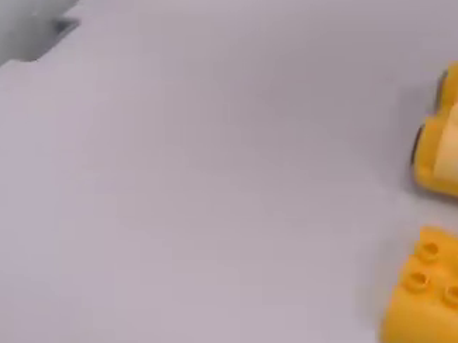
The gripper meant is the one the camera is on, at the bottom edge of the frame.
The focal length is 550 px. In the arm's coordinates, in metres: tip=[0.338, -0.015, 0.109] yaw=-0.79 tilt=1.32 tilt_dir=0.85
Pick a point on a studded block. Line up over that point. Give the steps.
Studded block: pixel (440, 301)
Going straight down, the gripper lands: below the image
Gap right in the image ≈ 0.053 m
Gap up in the image ≈ 0.075 m
Image right, in the arm's axes = (cos(yaw), sin(yaw)) = (cos(-0.79), sin(-0.79)) = (0.704, -0.710)
Image up, in the arm's axes = (-sin(yaw), cos(yaw)) = (0.710, 0.704)
Move = gap right × image right + gap up × image up = 0.053 × (0.704, -0.710) + 0.075 × (0.710, 0.704) = (0.091, 0.015) m
New position = tip + move = (0.338, -0.015) + (0.091, 0.015) = (0.429, 0.000) m
Length of the move = √(0.091² + 0.015²) = 0.092 m
Lined up before moving (within 0.02 m)? 0.092 ≥ 0.02, so no
